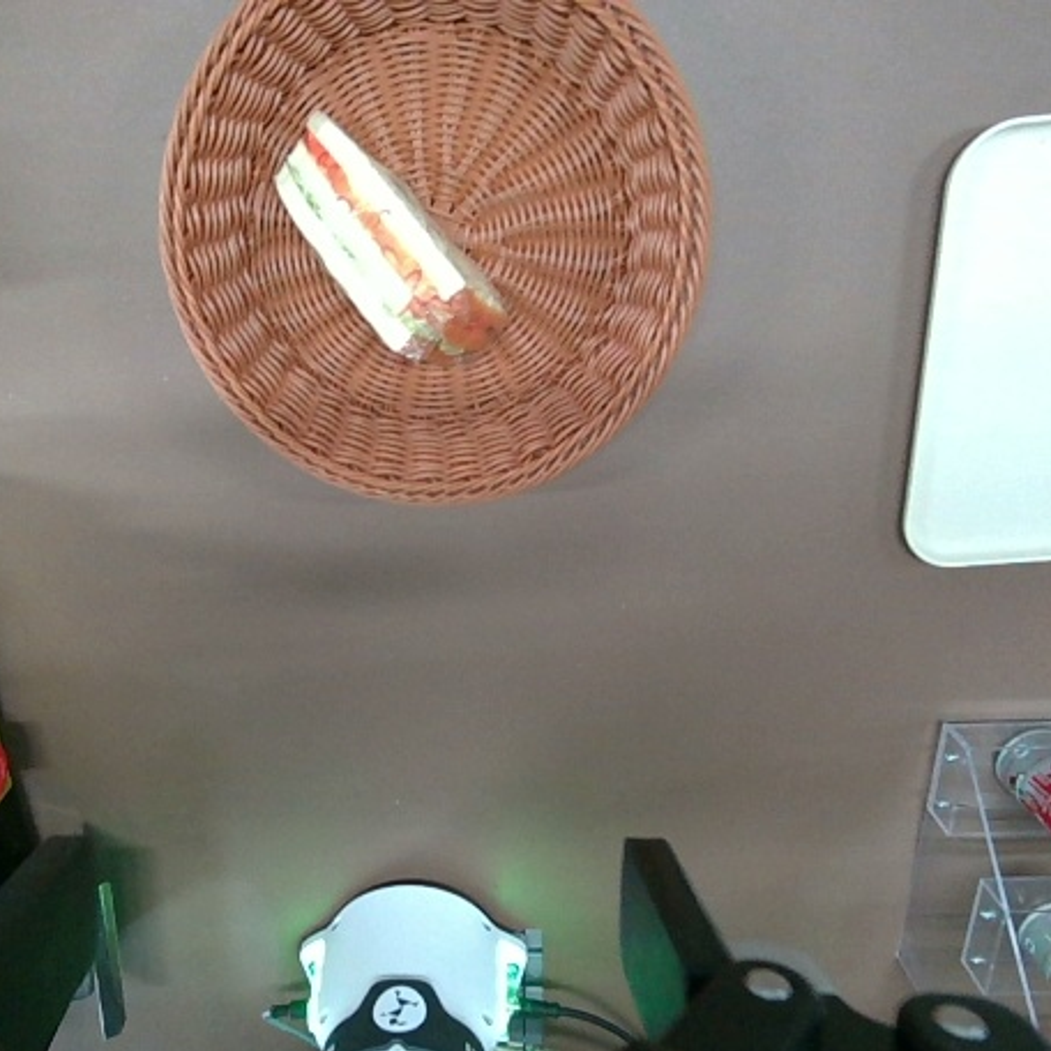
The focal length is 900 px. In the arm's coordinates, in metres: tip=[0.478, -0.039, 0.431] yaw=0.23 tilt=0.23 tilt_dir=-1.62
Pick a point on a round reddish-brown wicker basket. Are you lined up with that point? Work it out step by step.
Round reddish-brown wicker basket: at (535, 121)
Spot straight below the gripper: (450, 394)
Gap right in the picture ≈ 0.048 m
Gap up in the picture ≈ 0.152 m
Picture right, in the arm's axes = (cos(yaw), sin(yaw)) = (cos(0.23), sin(0.23)) = (0.974, 0.228)
Picture up, in the arm's axes = (-sin(yaw), cos(yaw)) = (-0.228, 0.974)
Move = gap right * picture right + gap up * picture up = 0.048 * (0.974, 0.228) + 0.152 * (-0.228, 0.974) = (0.012, 0.159) m
New position = tip + move = (0.478, -0.039) + (0.012, 0.159) = (0.490, 0.120) m
Length of the move = sqrt(0.012^2 + 0.159^2) = 0.159 m
Lined up (within 0.02 m)? 0.159 >= 0.02, so no
